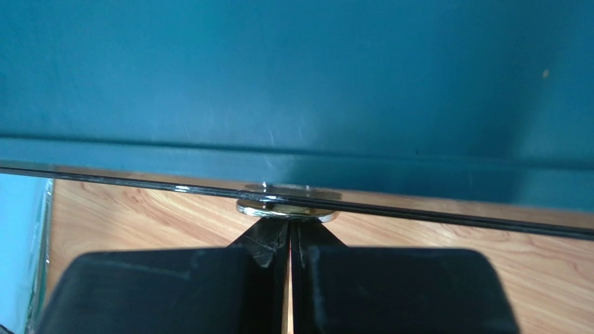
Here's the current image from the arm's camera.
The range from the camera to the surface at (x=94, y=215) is 0.33 m.
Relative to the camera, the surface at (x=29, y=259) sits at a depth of 0.36 m.
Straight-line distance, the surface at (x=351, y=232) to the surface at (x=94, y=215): 0.28 m.
